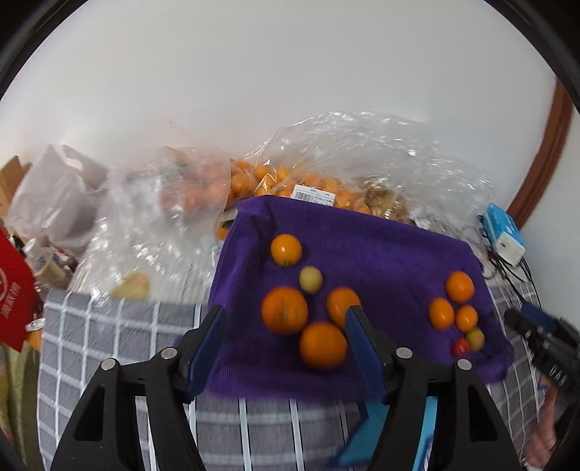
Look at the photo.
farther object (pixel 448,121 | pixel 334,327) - Pixel 448,121
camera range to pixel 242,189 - 30.2 centimetres
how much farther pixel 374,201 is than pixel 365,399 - 16.5 centimetres
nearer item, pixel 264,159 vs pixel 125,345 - Pixel 125,345
